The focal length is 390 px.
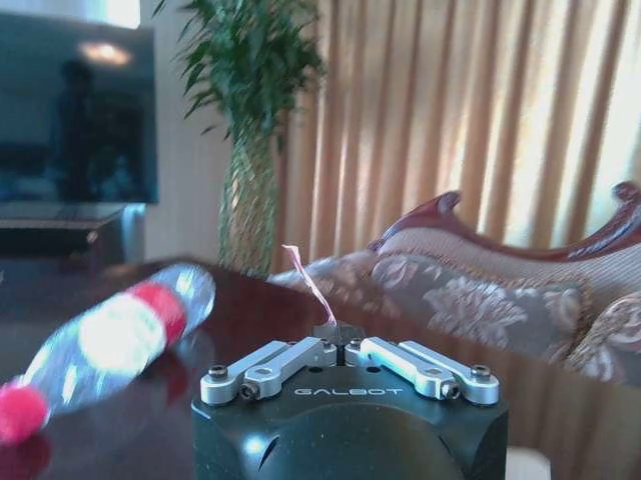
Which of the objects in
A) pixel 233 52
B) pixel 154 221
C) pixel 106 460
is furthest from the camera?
pixel 154 221

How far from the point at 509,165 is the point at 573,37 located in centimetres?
59.1

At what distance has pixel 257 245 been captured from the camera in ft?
6.916

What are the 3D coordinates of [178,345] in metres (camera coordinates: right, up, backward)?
(-0.131, -0.098, -0.373)

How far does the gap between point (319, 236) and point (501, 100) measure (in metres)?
1.315

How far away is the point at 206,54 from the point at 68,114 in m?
0.792

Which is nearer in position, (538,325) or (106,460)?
(106,460)

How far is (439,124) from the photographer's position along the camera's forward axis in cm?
210.6

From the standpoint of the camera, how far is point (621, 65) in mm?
1616

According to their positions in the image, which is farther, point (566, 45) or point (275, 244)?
point (275, 244)

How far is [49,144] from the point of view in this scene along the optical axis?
1996 millimetres

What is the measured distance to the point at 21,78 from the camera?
6.201 feet

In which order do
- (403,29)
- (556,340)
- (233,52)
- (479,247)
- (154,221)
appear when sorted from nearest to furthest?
1. (556,340)
2. (479,247)
3. (233,52)
4. (403,29)
5. (154,221)

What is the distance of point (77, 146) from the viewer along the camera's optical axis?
204.4 centimetres

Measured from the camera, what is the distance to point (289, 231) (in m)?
2.811

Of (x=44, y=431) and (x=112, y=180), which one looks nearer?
(x=44, y=431)

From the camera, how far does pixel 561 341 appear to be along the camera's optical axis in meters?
1.165

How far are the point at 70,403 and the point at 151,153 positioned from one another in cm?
215.9

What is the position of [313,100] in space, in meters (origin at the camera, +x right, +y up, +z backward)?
(-0.014, 0.915, -2.518)

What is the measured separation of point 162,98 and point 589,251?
239.9 centimetres

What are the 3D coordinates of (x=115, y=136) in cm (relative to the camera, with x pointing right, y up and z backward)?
(-108.0, 57.3, -209.9)

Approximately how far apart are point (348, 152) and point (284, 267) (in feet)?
3.053

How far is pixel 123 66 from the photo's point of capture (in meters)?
2.046
